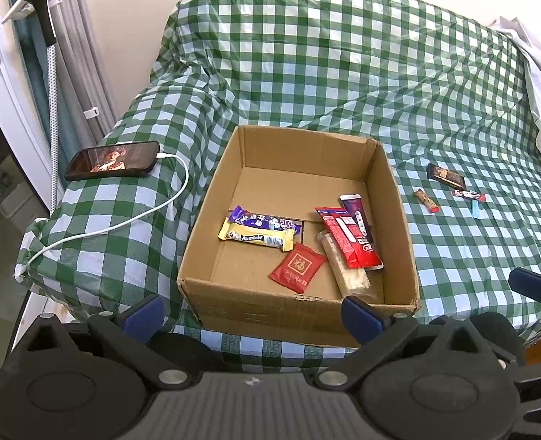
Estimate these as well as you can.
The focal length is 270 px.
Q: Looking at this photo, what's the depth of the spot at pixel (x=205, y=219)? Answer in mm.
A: 364 millimeters.
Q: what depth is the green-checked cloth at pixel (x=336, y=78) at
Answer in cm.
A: 67.2 centimeters.
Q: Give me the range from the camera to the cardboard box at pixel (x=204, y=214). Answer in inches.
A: 14.1 inches.
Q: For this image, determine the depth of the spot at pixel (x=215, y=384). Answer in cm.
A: 5.5 centimeters.
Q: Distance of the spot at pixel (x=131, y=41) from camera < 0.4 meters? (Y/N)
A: N.
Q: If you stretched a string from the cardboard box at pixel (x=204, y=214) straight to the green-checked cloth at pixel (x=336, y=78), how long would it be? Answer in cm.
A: 56.7 centimeters.
